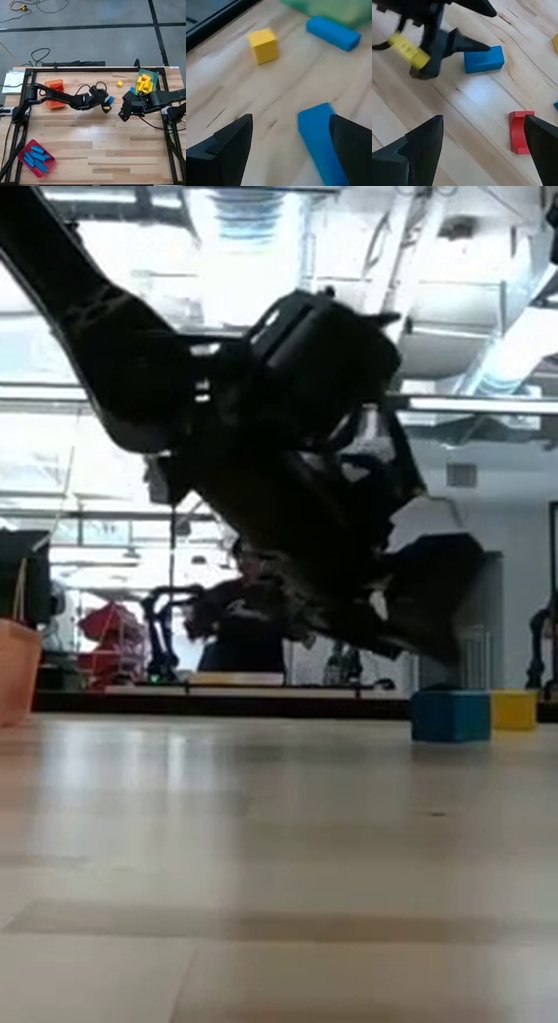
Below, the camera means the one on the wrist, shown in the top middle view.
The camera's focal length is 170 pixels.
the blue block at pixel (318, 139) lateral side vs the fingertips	right
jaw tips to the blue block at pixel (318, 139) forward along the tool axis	1.0 cm
